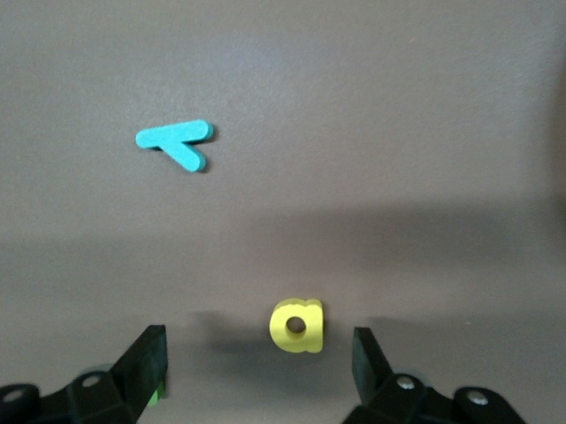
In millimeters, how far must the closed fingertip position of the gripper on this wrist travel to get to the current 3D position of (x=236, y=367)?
26

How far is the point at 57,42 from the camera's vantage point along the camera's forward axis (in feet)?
0.540

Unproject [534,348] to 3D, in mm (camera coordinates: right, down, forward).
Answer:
(114, 62, 155)

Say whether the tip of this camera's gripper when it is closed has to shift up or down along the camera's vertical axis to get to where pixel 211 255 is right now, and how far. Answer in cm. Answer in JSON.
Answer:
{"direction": "up", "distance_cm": 3.9}

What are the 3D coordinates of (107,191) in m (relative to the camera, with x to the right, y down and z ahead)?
(-0.089, -0.011, 0.171)

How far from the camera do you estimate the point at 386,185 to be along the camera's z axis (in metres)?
0.155

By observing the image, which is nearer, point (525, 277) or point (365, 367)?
point (365, 367)

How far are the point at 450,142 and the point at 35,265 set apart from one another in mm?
216

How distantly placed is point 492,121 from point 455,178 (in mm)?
28

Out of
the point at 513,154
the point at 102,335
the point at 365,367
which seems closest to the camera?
the point at 365,367

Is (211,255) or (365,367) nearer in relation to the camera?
(365,367)

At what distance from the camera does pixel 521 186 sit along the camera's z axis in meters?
0.148

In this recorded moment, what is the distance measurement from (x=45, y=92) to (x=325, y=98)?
13.8 cm

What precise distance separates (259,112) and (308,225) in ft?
0.187

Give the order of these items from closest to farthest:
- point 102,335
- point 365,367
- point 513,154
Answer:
point 365,367
point 513,154
point 102,335

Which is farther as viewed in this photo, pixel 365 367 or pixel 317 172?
pixel 317 172

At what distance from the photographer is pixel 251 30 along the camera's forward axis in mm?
153

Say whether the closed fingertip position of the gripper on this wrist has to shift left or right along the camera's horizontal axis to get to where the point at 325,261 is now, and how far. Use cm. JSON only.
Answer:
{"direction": "right", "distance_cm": 3.0}

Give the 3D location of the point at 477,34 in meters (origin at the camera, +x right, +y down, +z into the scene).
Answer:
(0.081, -0.076, 0.143)

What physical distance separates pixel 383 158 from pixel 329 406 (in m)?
0.125

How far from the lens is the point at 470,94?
146 millimetres

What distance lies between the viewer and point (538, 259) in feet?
0.494

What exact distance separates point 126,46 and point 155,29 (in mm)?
16

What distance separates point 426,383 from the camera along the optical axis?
0.163 metres

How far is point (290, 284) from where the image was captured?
16.6cm

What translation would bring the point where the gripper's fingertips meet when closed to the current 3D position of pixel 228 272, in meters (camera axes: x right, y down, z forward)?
(-0.017, -0.031, 0.005)

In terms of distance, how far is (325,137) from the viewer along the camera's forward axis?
0.509 ft
